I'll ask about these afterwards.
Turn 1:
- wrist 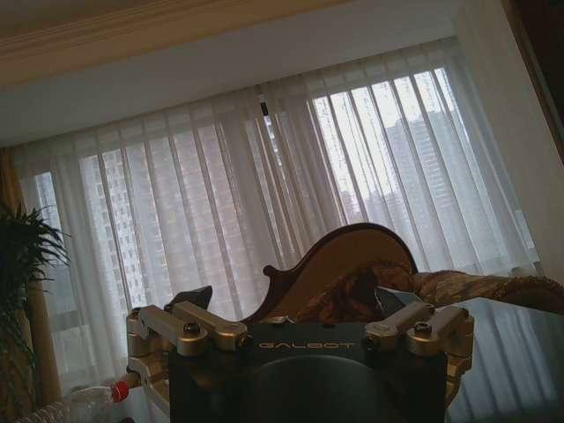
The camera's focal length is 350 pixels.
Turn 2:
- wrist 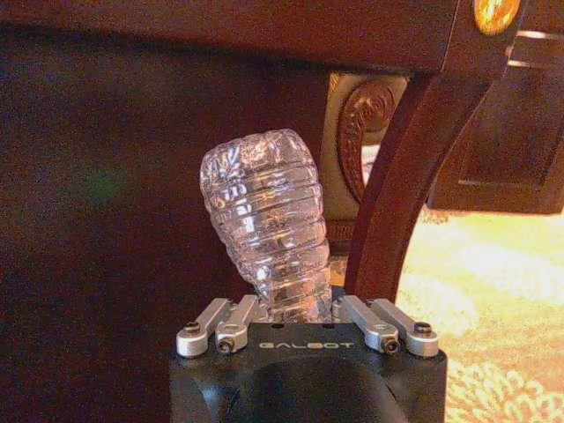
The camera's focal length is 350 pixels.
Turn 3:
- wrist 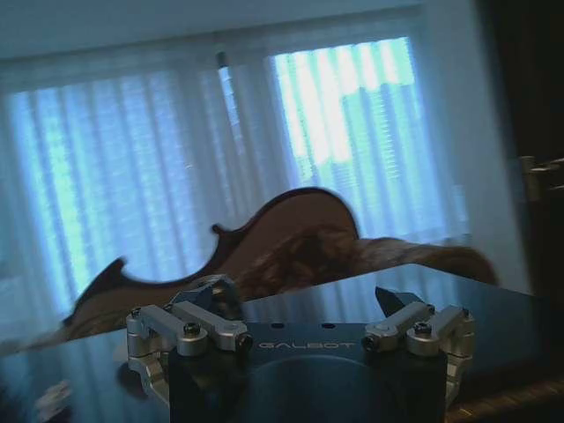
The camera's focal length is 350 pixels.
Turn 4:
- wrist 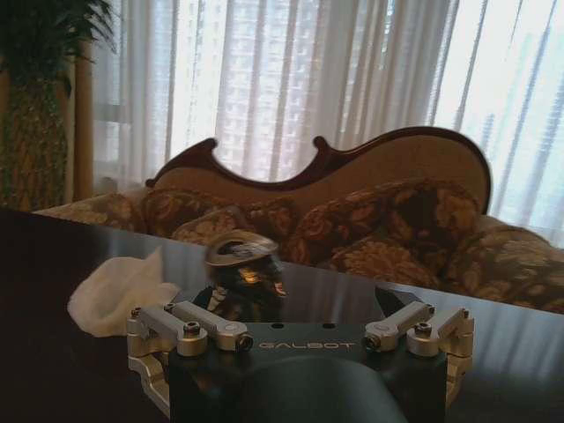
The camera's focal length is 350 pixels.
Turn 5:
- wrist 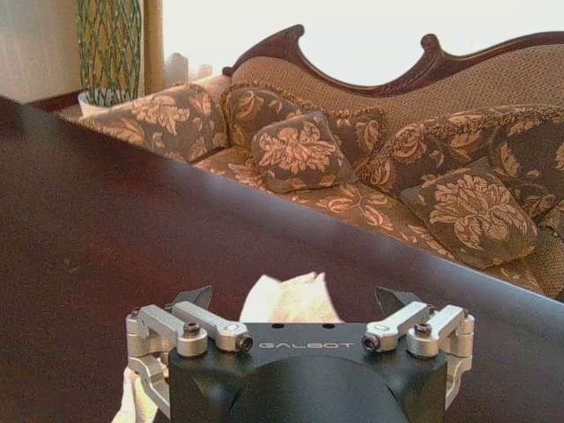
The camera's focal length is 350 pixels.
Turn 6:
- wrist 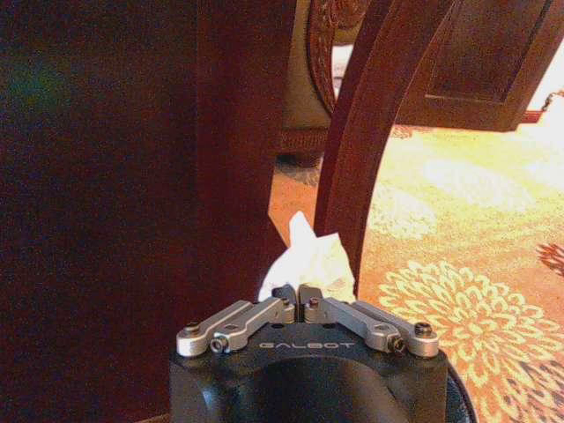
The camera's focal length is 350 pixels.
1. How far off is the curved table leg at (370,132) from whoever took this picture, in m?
0.40
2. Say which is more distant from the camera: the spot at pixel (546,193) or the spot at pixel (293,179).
spot at pixel (546,193)
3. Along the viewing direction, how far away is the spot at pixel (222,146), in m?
0.73
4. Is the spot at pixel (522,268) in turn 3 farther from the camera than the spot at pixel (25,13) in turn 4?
Yes.
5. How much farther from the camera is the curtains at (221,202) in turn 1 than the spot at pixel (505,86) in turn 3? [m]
0.90
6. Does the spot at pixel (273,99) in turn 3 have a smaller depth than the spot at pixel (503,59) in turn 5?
No.
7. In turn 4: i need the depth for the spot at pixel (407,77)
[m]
2.11
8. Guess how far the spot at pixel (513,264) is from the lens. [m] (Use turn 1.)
2.58
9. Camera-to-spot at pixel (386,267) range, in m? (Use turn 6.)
0.90
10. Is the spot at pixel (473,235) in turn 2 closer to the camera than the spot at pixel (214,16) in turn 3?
Yes.
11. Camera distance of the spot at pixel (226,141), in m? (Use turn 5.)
1.54
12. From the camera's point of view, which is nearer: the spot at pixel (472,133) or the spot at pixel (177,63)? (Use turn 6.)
spot at pixel (177,63)
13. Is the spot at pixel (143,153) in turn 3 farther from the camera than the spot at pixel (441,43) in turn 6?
Yes.
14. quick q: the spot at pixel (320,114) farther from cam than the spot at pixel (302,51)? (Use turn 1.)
Yes.
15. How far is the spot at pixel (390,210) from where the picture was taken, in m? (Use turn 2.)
0.41
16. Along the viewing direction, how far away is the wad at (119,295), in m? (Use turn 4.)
0.29
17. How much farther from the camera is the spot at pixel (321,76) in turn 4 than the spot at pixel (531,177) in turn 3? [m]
0.43
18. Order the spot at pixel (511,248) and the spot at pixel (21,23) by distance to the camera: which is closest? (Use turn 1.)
spot at pixel (21,23)
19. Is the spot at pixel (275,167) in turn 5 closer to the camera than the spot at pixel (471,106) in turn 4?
Yes.
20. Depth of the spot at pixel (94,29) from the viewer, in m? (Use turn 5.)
1.70
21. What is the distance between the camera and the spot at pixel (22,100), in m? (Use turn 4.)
1.73
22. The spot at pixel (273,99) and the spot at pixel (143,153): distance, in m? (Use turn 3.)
1.05
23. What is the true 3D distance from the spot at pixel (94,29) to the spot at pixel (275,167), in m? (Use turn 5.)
1.25
